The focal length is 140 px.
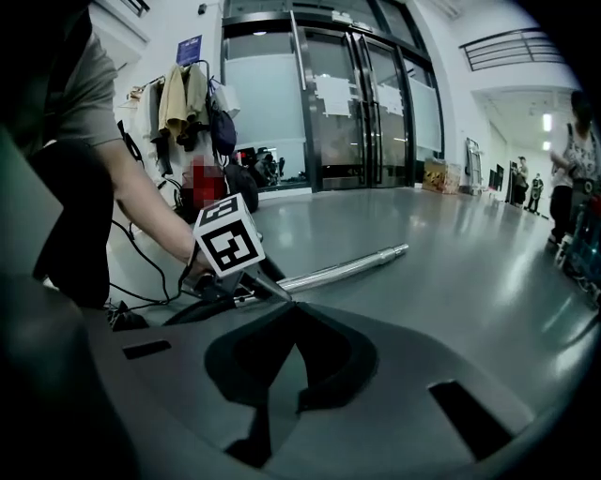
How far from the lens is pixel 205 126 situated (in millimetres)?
869

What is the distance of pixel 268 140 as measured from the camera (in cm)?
151.1

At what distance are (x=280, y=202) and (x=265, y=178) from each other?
548 mm

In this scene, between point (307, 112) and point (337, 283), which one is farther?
point (307, 112)

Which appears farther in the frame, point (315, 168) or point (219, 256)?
point (315, 168)

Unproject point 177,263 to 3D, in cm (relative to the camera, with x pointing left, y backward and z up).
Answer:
(56.3, -54.6, -13.5)

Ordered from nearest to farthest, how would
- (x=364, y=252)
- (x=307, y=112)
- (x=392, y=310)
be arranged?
(x=392, y=310) < (x=364, y=252) < (x=307, y=112)

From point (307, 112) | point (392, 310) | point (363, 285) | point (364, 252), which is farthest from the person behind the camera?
point (307, 112)

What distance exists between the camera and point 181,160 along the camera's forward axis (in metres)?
1.128

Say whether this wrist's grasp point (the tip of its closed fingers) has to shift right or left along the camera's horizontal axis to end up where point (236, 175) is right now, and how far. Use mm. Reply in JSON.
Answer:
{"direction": "left", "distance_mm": 457}

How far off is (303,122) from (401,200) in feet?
4.657

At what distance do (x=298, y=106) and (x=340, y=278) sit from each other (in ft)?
6.478

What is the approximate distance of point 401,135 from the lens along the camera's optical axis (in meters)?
1.586

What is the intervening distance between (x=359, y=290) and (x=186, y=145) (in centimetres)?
172.5

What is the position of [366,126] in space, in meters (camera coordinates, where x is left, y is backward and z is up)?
(-0.927, -1.492, 1.450)

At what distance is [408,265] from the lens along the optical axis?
1.221 feet

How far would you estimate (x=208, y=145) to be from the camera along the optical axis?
1.162 m

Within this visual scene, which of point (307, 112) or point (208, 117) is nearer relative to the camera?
point (208, 117)

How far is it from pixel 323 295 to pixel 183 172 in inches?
66.18

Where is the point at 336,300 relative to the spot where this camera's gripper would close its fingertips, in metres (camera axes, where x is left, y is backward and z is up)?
(-0.101, -0.206, -0.102)

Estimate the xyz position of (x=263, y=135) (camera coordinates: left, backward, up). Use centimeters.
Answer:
(40.0, -148.1, 120.4)

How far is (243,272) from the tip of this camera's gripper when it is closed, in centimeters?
9.6

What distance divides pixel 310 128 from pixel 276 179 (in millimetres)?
739

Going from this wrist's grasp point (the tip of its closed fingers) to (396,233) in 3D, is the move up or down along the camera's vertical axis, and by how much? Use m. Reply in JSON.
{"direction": "up", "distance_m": 0.059}

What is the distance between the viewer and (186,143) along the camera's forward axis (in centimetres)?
99.9

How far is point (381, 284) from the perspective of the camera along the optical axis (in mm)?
331

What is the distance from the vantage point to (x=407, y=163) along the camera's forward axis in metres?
1.772
